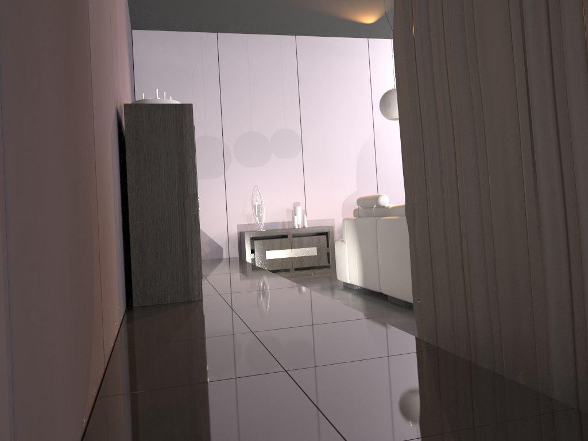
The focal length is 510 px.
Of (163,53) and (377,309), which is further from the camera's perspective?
(163,53)

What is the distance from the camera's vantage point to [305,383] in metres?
1.32

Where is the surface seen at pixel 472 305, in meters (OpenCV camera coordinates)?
(0.58, 0.36, 1.64)

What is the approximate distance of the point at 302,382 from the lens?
133 centimetres

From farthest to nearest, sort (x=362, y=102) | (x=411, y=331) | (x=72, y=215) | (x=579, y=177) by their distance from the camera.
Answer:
(x=362, y=102) → (x=411, y=331) → (x=579, y=177) → (x=72, y=215)

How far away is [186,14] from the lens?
5.63 meters

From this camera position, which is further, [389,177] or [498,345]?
[389,177]

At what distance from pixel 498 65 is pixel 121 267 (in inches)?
74.8

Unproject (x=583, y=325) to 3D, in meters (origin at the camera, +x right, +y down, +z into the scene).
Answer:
(0.71, 0.32, 1.25)

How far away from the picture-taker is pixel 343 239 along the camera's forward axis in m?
4.82

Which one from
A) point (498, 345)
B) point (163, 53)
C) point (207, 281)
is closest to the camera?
point (498, 345)

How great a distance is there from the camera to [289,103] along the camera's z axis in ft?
21.1

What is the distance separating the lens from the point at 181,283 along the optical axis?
8.96ft

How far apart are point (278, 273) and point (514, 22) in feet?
15.6

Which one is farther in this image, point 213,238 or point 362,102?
point 362,102

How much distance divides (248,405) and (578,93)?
108 cm

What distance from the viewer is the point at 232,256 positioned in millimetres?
6158

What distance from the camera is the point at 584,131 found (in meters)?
1.22

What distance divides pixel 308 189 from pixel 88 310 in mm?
5236

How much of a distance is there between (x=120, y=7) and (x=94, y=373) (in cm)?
301

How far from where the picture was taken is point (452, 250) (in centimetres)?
174

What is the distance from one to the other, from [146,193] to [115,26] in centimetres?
101

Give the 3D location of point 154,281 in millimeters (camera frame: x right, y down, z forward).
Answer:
(-738, 457, 2696)
